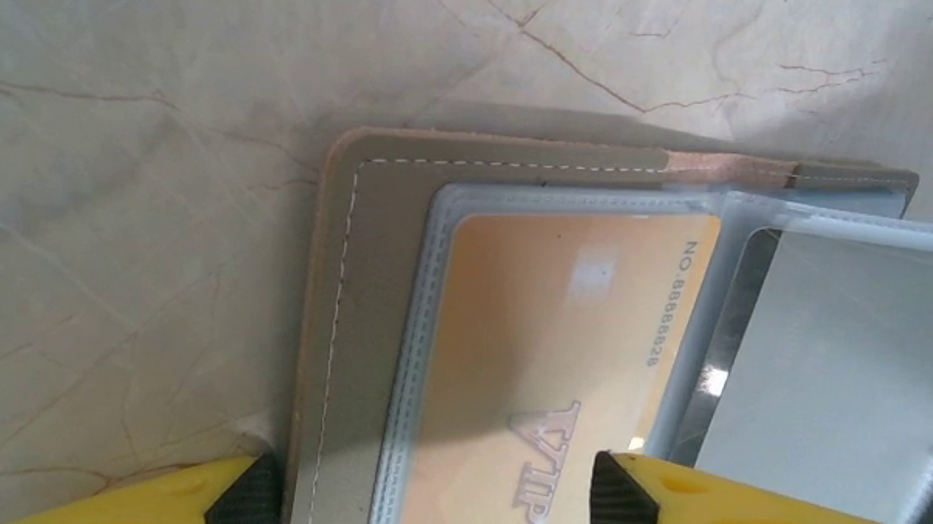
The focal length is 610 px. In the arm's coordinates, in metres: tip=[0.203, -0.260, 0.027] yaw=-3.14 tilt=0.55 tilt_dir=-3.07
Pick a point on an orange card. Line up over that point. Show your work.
Orange card: at (544, 393)
Spot straight below the gripper: (416, 465)
Offset right in the image ≈ 0.024 m
Offset up in the image ≈ 0.006 m
Image right, in the arm's axes = (cos(yaw), sin(yaw)) = (cos(-3.14), sin(-3.14)) = (-1.000, -0.002)
Image up, in the arm's axes = (-sin(yaw), cos(yaw)) = (0.002, -1.000)
Move = offset right × image right + offset up × image up = 0.024 × (-1.000, -0.002) + 0.006 × (0.002, -1.000) = (-0.024, -0.006) m
New position = tip + move = (0.203, -0.260) + (-0.024, -0.006) = (0.179, -0.266) m
Distance to move = √((-0.024)² + (-0.006)²) = 0.025 m
Lined up already (within 0.02 m)? 0.025 ≥ 0.02, so no
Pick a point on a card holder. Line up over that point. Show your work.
Card holder: at (346, 393)
Spot straight below the gripper: (416, 465)
Offset right in the image ≈ -0.010 m
Offset up in the image ≈ 0.016 m
Image right, in the arm's axes = (cos(yaw), sin(yaw)) = (cos(-3.14), sin(-3.14)) = (-1.000, -0.002)
Image up, in the arm's axes = (-sin(yaw), cos(yaw)) = (0.002, -1.000)
Move = offset right × image right + offset up × image up = -0.010 × (-1.000, -0.002) + 0.016 × (0.002, -1.000) = (0.010, -0.016) m
New position = tip + move = (0.203, -0.260) + (0.010, -0.016) = (0.213, -0.276) m
Distance to move = √(0.010² + (-0.016)²) = 0.019 m
Lined up already (within 0.02 m)? 0.019 < 0.02, so yes
